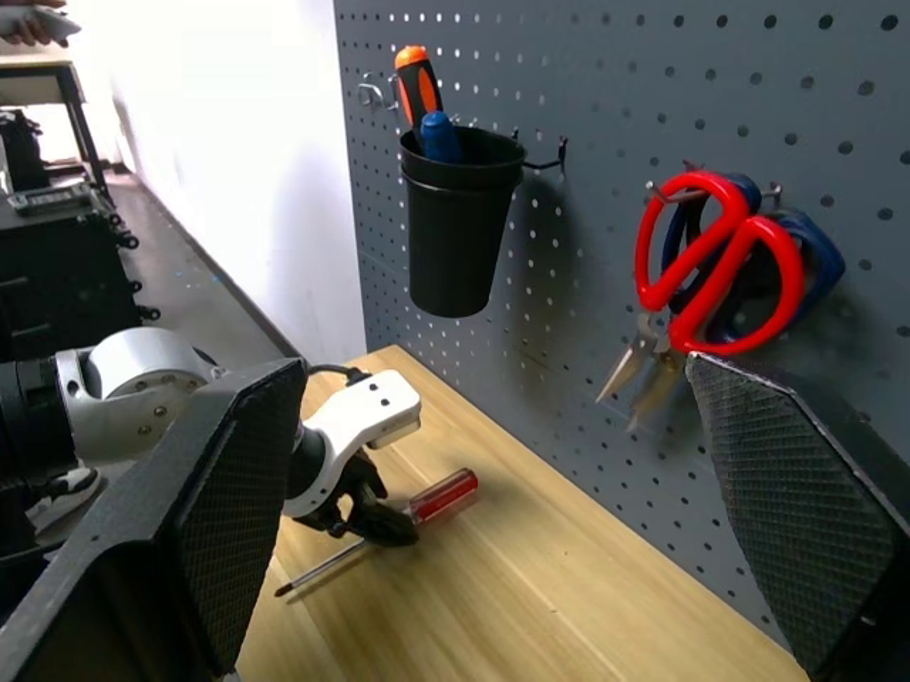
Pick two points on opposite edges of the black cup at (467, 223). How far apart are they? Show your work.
Actual size ~ 13.0 cm
Opposite edges: (461, 126), (473, 312)
Size in pixels = sqrt((473 - 461)**2 + (312 - 126)**2) = 186 px
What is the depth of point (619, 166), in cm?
34.9
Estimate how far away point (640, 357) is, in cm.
35.4
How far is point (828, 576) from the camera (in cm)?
6.8
